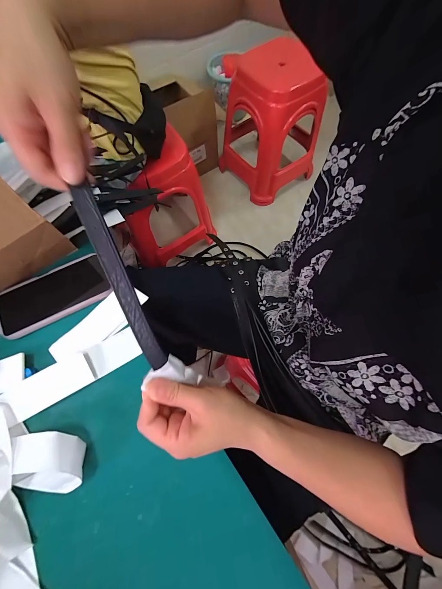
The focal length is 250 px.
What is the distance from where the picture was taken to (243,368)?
0.670 meters

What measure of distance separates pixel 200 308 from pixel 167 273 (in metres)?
0.104

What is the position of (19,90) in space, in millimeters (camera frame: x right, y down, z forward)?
(-135, -137, 170)

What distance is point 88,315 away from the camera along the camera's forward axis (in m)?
0.383

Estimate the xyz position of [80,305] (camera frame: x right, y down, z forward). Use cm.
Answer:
(-21.5, 1.7, 38.7)

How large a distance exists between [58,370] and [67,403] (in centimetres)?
4.4

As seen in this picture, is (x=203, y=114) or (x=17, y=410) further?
(x=203, y=114)

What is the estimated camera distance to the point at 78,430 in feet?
1.072

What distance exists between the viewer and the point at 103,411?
33.8 cm

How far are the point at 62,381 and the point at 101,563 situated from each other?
204 mm

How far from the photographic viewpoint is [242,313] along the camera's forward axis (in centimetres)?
48.7

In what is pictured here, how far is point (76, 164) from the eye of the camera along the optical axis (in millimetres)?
200

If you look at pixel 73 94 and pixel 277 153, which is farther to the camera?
pixel 277 153

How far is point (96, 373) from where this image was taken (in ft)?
1.148

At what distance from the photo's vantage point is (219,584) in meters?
0.286

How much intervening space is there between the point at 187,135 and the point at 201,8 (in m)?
1.127

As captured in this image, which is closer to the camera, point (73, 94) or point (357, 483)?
point (73, 94)

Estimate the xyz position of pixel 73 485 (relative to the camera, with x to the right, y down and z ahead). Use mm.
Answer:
(-168, 219, 290)

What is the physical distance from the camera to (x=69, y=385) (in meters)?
0.338

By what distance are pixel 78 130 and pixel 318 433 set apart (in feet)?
1.192

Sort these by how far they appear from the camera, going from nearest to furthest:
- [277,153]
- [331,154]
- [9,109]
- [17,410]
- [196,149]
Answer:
1. [9,109]
2. [331,154]
3. [17,410]
4. [277,153]
5. [196,149]

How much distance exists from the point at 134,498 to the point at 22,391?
0.649 feet

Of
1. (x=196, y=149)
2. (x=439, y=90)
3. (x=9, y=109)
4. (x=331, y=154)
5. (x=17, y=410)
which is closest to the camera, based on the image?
(x=439, y=90)
